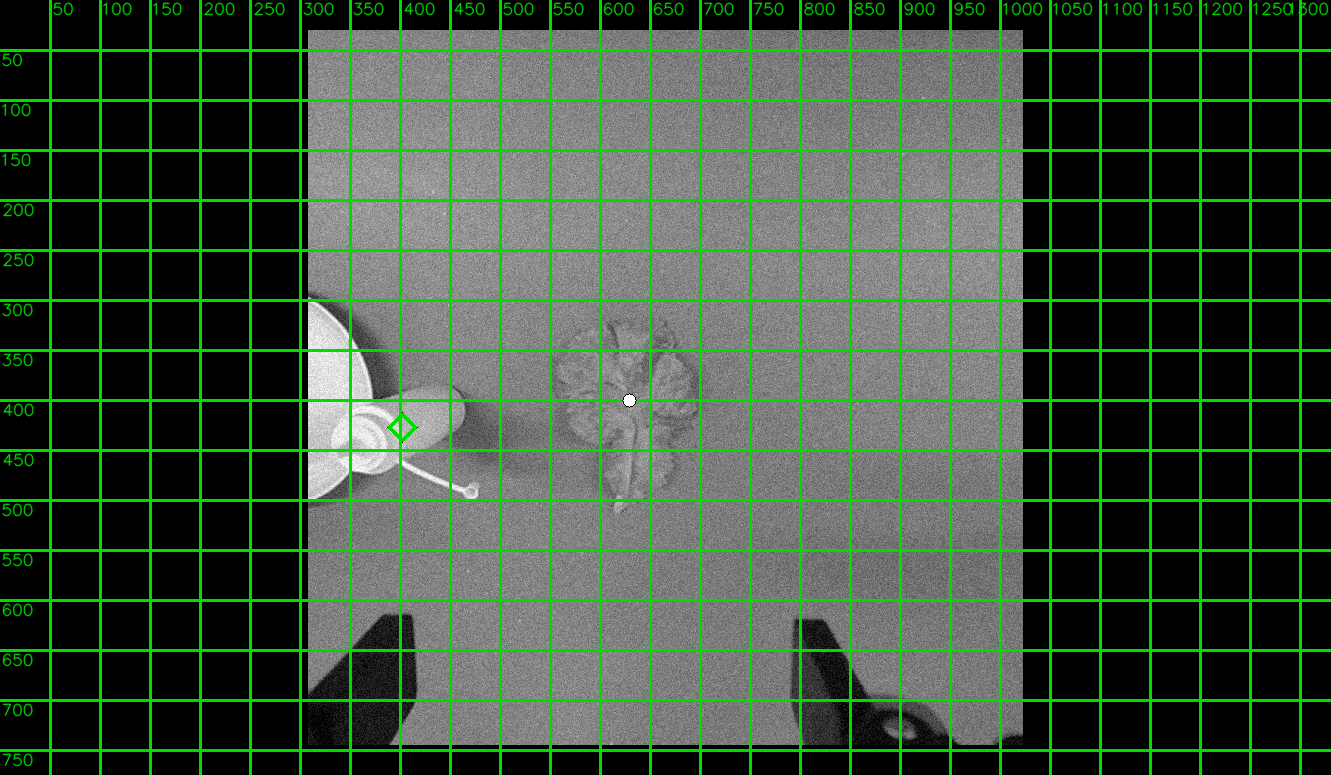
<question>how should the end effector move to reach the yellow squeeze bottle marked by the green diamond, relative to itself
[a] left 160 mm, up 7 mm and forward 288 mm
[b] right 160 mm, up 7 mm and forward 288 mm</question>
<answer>a</answer>
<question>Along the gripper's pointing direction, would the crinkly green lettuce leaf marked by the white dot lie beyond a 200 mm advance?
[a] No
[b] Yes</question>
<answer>b</answer>
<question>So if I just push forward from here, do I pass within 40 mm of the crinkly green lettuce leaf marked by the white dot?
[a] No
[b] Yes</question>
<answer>b</answer>
